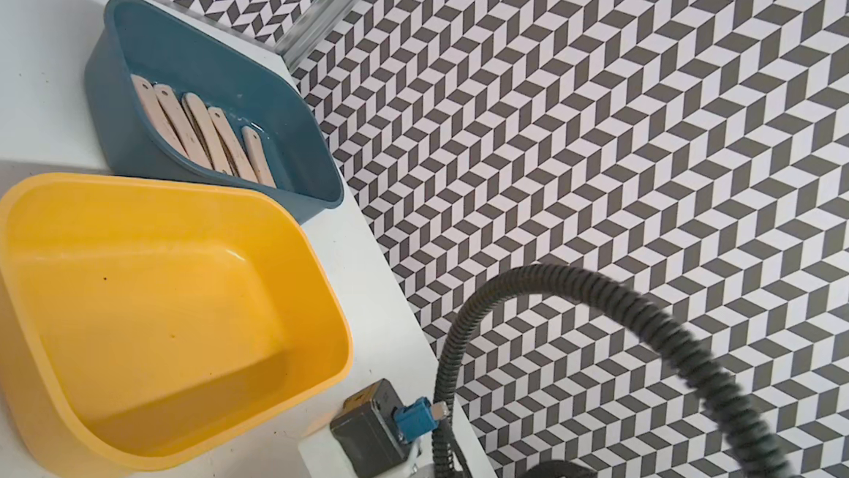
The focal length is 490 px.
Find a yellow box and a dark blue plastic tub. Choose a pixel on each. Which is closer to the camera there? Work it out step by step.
Yellow box: at (161, 318), depth ~ 36.4 cm
Dark blue plastic tub: at (151, 46), depth ~ 44.8 cm
Depths: 36.4 < 44.8
Closer to the camera: yellow box
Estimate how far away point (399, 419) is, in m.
0.222
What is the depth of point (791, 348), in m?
0.588
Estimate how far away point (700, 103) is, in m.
0.593
